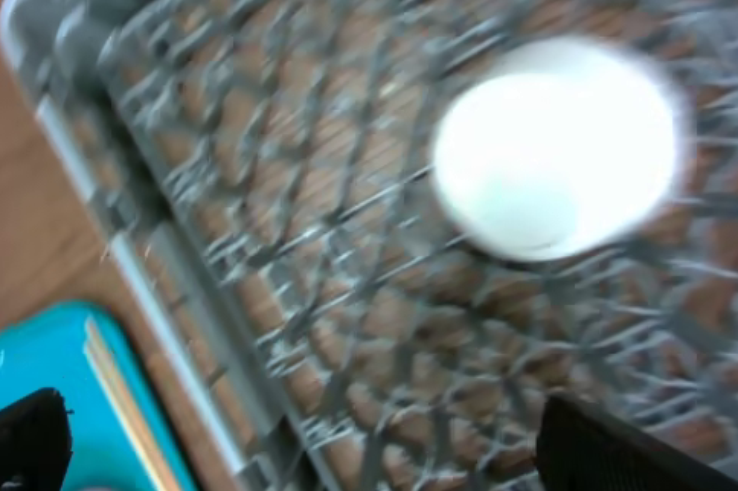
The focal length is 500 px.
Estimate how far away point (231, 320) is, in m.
0.360
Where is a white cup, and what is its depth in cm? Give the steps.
Position in the image: (561, 139)
Endpoints: (490, 70), (631, 227)
Apparent size = sqrt((631 - 490)^2 + (227 - 70)^2) = 211 px
Real size: about 10.4 cm
Distance = focal length * real size / apparent size = 500 * 10.4 / 211 = 24.6 cm
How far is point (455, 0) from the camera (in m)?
0.330
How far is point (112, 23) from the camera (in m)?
0.363
